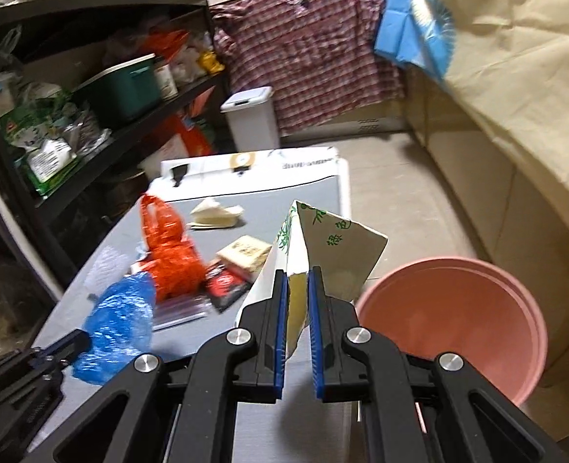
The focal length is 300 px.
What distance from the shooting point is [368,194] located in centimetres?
102.9

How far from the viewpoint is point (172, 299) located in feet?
1.199

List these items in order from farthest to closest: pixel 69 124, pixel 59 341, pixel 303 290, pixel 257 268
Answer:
pixel 69 124 > pixel 257 268 > pixel 59 341 > pixel 303 290

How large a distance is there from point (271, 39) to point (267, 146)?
1.615ft

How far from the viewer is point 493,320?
1.141ft

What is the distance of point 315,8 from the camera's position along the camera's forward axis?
101.6 cm

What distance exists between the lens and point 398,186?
1026 mm

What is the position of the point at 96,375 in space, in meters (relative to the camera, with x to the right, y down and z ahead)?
(-0.144, 0.114, 0.179)

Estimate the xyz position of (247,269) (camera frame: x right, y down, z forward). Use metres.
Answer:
(-0.044, 0.046, 0.361)

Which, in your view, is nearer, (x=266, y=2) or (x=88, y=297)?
(x=88, y=297)

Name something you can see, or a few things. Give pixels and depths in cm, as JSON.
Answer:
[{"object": "pink basin", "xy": [458, 321], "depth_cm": 40.9}, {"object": "flattened paper carton", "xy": [331, 248], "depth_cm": 17.5}]

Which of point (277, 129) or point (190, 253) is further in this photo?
point (277, 129)

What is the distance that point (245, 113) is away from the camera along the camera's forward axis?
45.15 inches

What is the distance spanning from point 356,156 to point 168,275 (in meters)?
1.095

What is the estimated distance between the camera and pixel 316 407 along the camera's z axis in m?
0.231

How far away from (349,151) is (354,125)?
0.185 metres

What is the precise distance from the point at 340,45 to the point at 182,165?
91.9 centimetres

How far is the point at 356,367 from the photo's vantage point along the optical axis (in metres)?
0.072
